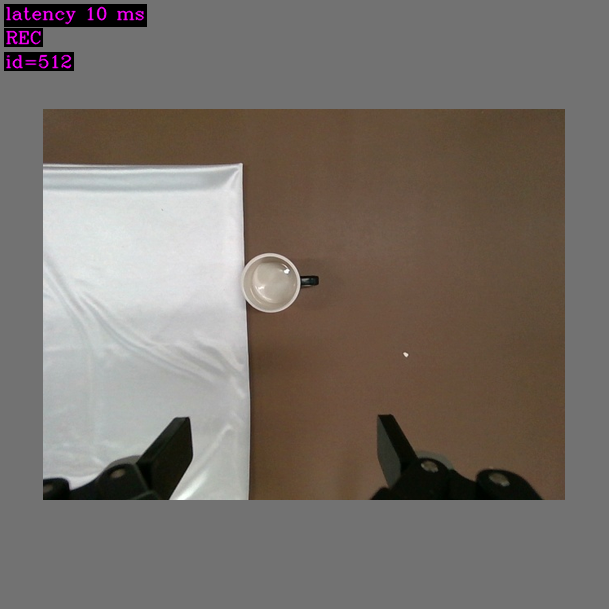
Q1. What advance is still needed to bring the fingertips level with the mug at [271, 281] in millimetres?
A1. 425 mm

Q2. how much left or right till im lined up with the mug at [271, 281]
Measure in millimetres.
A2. Left: 49 mm

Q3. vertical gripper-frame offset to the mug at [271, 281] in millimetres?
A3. Up: 54 mm

